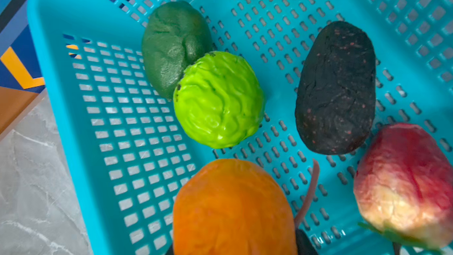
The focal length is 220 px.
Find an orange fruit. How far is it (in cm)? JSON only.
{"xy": [235, 253], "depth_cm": 6.6}
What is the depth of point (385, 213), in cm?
12.9
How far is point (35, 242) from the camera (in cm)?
32.1
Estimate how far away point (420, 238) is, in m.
0.124
